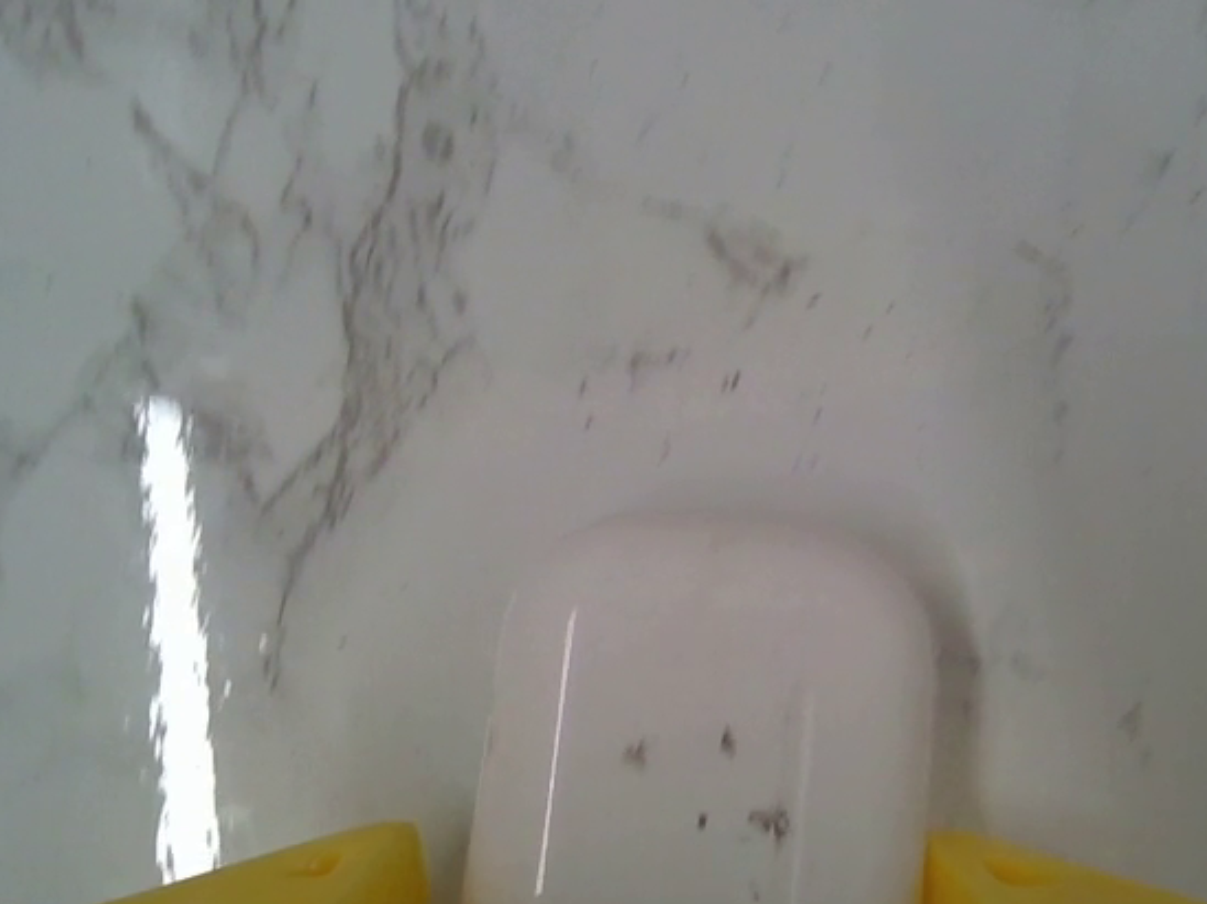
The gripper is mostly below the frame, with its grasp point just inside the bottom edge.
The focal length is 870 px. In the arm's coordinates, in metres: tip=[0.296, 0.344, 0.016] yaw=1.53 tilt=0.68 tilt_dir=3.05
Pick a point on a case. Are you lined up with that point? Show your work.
Case: at (704, 770)
Spot straight below the gripper: (663, 864)
Gap right in the picture ~ 0.004 m
Gap up in the picture ~ 0.010 m
Picture right, in the arm's axes = (cos(yaw), sin(yaw)) = (cos(1.53), sin(1.53)) = (0.041, 0.999)
Picture up, in the arm's axes = (-sin(yaw), cos(yaw)) = (-0.999, 0.041)
Move = gap right * picture right + gap up * picture up = 0.004 * (0.041, 0.999) + 0.010 * (-0.999, 0.041) = (-0.010, 0.004) m
Goal = tip + move = (0.296, 0.344) + (-0.010, 0.004) = (0.286, 0.348) m
Distance to move = sqrt((-0.010)**2 + 0.004**2) = 0.011 m
Lined up (within 0.02 m)? 0.011 < 0.02, so yes
